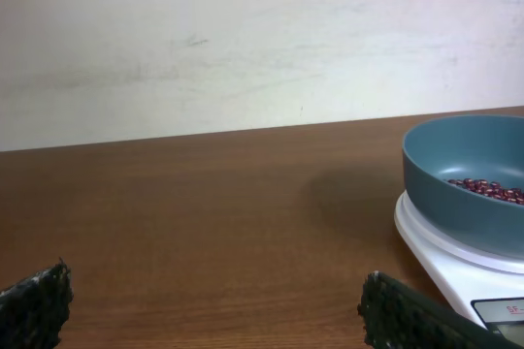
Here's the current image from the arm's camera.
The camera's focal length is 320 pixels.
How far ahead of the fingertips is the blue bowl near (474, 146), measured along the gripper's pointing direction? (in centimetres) 24.6
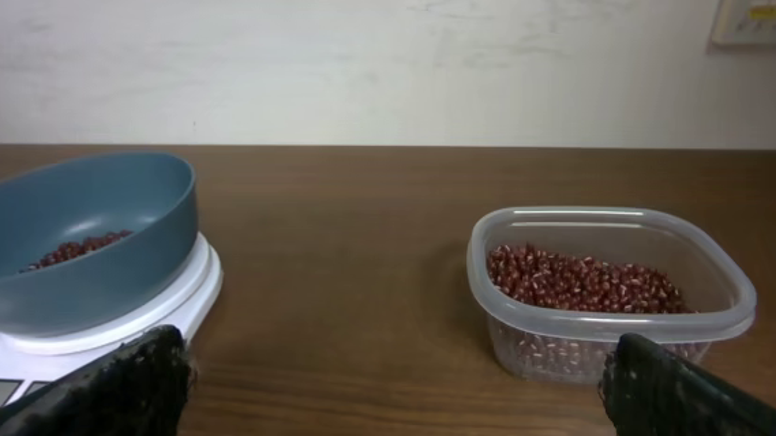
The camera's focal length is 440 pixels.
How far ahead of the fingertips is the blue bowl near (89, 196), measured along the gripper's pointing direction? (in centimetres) 26.2
